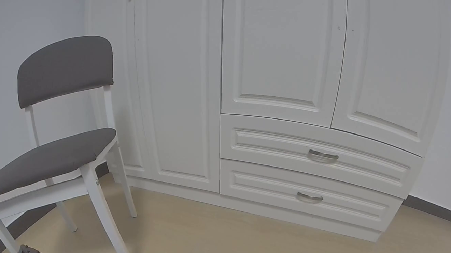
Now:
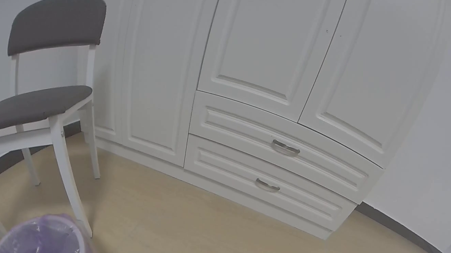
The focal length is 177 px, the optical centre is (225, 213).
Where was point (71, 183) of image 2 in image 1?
[114, 230]
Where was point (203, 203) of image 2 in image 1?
[247, 226]
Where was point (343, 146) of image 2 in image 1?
[380, 142]
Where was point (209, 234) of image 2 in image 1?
out of view
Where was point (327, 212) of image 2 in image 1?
[374, 213]
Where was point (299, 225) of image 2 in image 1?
[347, 231]
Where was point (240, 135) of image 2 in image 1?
[274, 151]
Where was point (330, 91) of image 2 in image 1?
[356, 88]
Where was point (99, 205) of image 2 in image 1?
[142, 244]
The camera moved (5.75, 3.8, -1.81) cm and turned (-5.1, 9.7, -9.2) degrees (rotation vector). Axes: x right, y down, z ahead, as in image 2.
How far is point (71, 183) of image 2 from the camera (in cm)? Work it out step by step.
Same point in image 1: (114, 230)
Lens distortion: too large to triangulate
Estimated depth ≈ 37.5 cm
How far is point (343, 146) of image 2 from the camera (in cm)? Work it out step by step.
Same point in image 1: (380, 142)
Lens distortion: too large to triangulate
Estimated depth ≈ 55.0 cm
